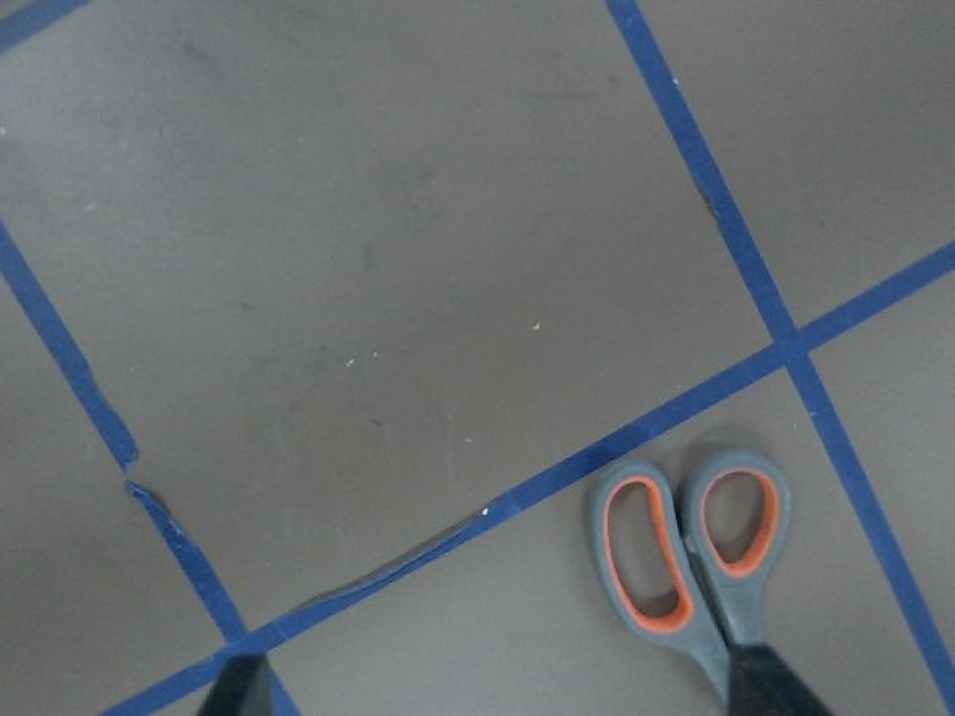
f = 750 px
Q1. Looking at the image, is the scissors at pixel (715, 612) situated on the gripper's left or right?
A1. That's right.

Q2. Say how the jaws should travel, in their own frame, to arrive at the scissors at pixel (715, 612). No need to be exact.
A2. Move the gripper 9cm right, 4cm down and 13cm forward.

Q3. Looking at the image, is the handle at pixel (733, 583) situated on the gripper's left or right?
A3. That's right.

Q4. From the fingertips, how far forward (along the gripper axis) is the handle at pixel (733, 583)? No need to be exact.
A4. The handle at pixel (733, 583): 12cm.

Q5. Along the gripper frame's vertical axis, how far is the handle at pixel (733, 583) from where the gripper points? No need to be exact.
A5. The gripper's vertical error to the handle at pixel (733, 583), expressed in its own frame, is 3cm down.

